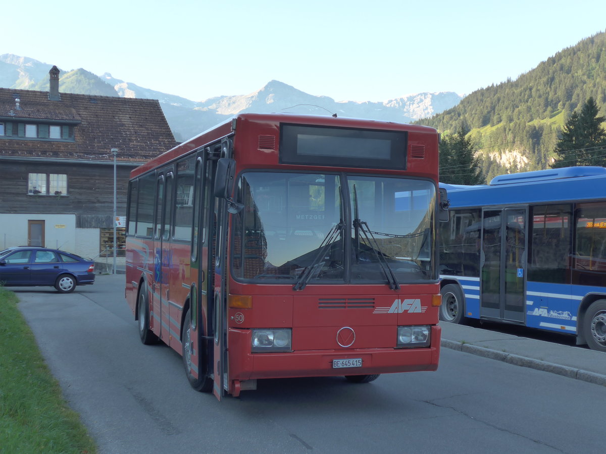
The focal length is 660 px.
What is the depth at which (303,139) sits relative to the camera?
21.5 ft

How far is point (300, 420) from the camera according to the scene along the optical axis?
21.2 feet

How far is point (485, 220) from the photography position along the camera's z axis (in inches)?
539

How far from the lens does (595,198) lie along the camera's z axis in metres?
11.1

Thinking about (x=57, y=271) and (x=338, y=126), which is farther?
(x=57, y=271)

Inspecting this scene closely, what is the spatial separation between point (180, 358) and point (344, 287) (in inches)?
179

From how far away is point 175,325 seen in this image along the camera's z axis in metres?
8.59

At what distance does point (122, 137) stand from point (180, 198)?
41.5 metres

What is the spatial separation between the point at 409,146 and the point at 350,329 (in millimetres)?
2018

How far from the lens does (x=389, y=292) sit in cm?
656

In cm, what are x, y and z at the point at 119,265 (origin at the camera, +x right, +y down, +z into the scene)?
(-1228, 255, 4431)

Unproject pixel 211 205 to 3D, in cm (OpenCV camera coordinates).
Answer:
(-97, -23, 701)

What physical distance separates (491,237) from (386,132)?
7378 millimetres

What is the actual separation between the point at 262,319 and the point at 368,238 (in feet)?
4.30

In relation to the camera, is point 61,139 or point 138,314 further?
point 61,139

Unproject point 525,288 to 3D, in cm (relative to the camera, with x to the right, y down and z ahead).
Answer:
(419, 116, 1245)

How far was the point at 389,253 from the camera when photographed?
6.62 metres

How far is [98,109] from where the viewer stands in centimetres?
5003

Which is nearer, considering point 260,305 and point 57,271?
point 260,305

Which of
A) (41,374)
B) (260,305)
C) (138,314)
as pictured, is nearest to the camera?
(260,305)

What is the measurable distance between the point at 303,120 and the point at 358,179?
2.64ft

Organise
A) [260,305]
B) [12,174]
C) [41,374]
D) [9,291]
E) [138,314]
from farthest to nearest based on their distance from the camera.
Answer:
[12,174], [9,291], [138,314], [41,374], [260,305]

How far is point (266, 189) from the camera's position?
6328mm
